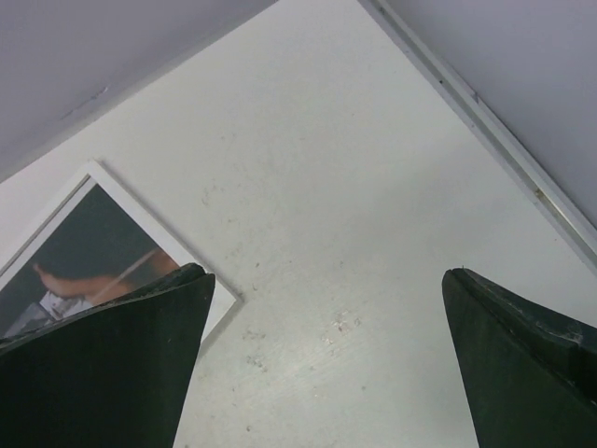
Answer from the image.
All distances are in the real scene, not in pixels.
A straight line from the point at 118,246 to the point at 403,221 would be 39 cm long.
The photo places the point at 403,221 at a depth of 47 cm.
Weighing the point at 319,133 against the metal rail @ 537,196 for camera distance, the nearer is the metal rail @ 537,196.
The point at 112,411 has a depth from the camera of 9 cm.
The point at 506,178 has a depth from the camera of 45 cm.
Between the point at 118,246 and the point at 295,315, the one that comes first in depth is the point at 295,315.
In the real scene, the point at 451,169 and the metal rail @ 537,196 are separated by 10 cm, point to point.
